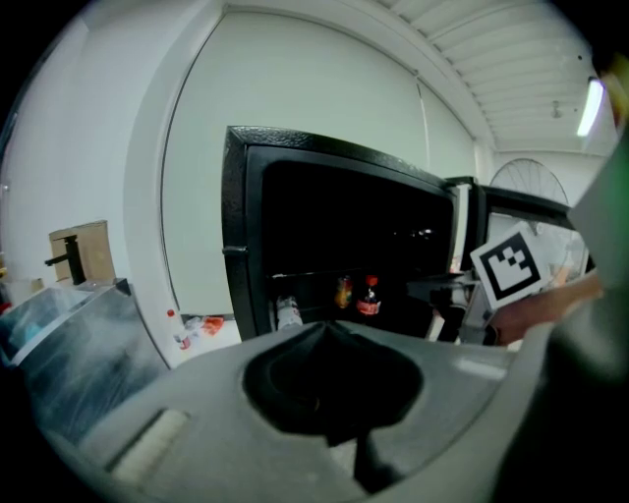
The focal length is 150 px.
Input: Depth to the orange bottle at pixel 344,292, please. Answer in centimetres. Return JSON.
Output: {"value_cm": 51.3}
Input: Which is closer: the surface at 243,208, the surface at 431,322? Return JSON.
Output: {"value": "surface at 243,208"}
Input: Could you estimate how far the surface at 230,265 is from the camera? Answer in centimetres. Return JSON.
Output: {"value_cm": 12.7}
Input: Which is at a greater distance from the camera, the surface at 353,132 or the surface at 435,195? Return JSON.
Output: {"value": "surface at 353,132"}
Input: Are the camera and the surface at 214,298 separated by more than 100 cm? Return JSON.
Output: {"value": false}
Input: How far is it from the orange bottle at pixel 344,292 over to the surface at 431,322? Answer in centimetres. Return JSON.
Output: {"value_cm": 29.2}
